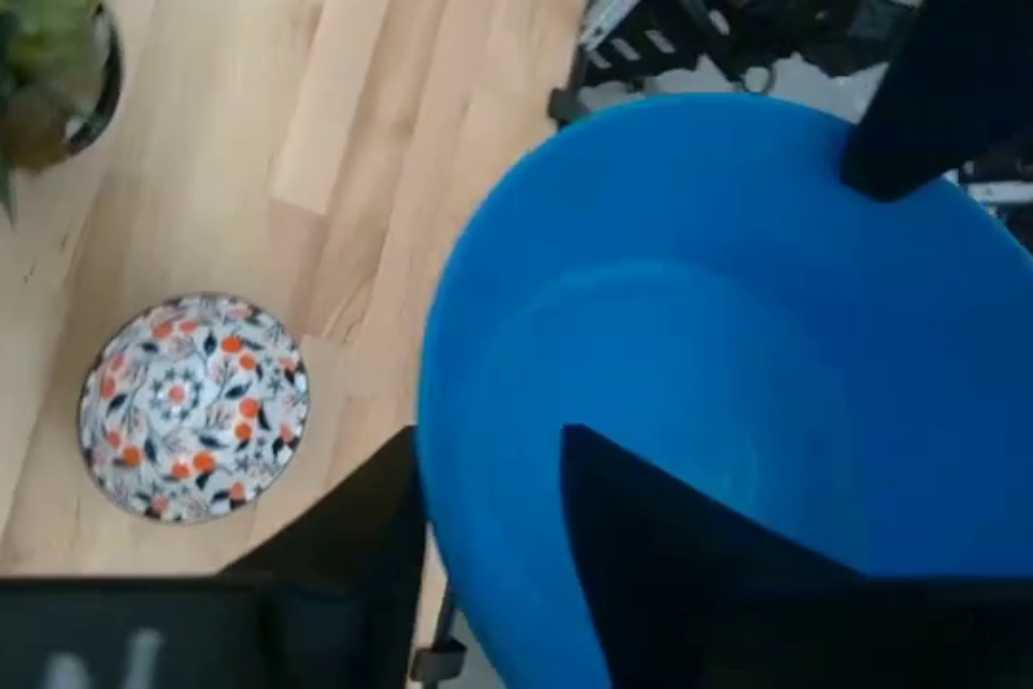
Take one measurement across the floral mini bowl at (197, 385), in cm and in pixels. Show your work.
True size: about 12.0 cm
Edges: (194, 295), (194, 521)
Size in pixels = 521 - 295 = 226 px
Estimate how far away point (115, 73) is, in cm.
27.8
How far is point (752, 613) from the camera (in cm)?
5.3
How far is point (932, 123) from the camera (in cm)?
10.2
